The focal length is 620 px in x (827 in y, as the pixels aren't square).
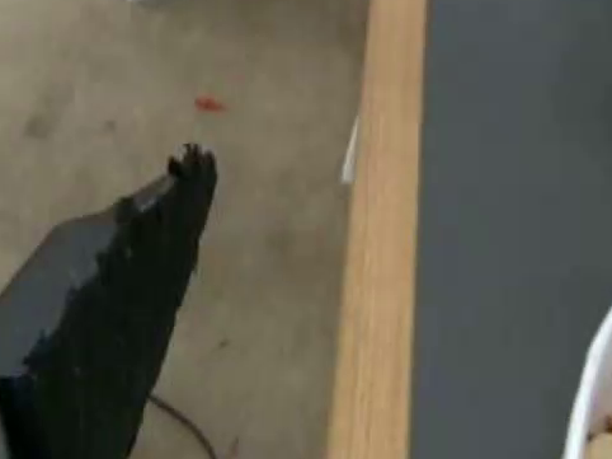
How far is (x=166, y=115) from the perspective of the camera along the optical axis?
1334 mm

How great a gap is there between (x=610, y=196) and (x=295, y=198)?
93.5cm

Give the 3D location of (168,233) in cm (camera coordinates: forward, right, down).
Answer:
(11.2, -2.3, 0.0)

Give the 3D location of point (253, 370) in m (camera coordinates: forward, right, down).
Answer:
(1.108, -0.084, 0.180)

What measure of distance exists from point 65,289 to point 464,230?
279 mm

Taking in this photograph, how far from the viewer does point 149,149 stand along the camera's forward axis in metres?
1.291

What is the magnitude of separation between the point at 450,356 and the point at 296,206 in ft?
3.161

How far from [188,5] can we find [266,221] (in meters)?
0.487

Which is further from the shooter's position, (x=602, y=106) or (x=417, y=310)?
(x=602, y=106)

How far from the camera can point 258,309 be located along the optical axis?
1160 millimetres

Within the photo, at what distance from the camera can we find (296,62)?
1.433m

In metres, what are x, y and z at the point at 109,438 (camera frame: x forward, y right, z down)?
(0.096, -0.027, 0.022)

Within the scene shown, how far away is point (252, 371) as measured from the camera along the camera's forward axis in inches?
43.65

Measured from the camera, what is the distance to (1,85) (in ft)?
4.350

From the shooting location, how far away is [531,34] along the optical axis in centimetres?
42.6

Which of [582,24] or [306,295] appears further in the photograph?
[306,295]

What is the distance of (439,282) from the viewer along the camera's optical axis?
0.326m

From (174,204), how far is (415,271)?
0.229 meters

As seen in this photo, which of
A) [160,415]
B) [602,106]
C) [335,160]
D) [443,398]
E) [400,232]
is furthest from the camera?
[335,160]

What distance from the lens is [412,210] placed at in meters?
0.346

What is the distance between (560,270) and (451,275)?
66 mm

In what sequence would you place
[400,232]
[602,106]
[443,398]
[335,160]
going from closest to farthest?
[443,398] → [400,232] → [602,106] → [335,160]

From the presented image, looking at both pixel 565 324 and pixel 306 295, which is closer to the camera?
pixel 565 324
